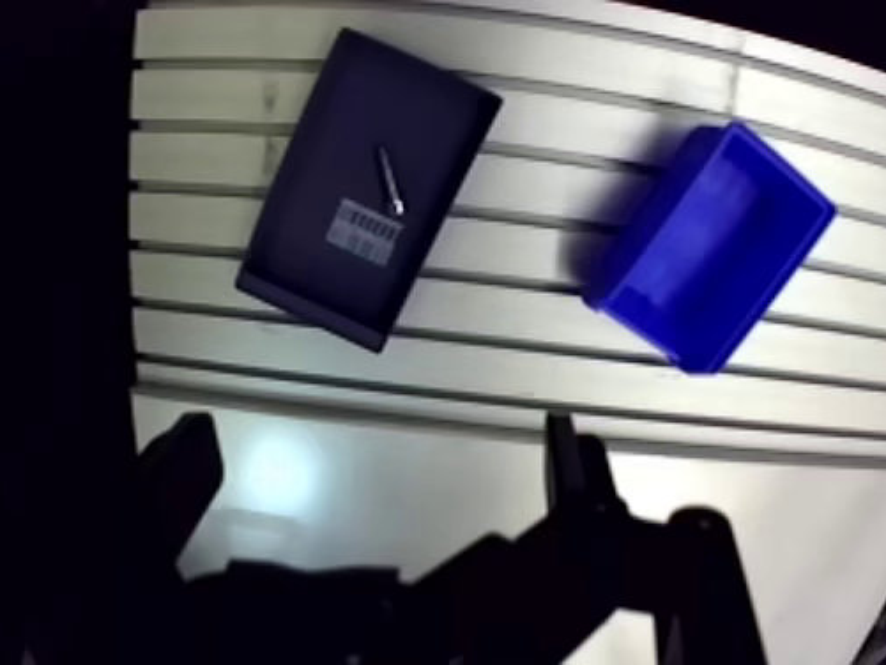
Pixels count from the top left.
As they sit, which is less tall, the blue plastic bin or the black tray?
the black tray
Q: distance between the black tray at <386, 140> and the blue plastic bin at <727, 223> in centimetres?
26.8 cm
